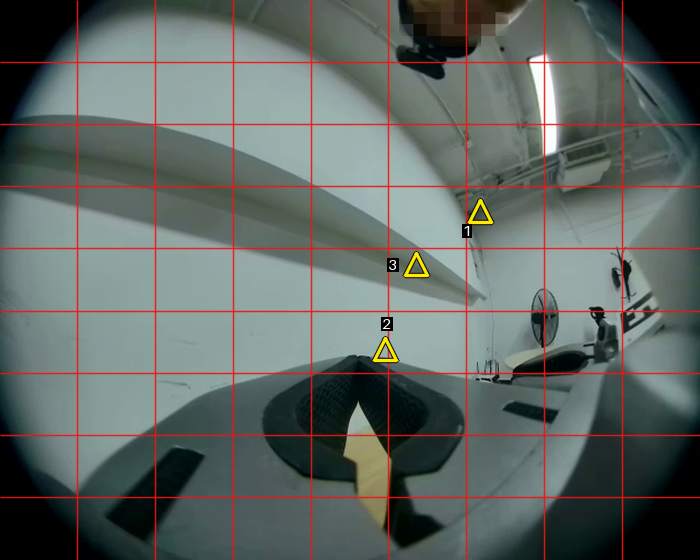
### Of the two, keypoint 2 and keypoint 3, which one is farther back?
keypoint 3

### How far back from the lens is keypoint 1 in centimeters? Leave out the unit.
286.9

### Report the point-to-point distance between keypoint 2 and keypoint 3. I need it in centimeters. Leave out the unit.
49.7

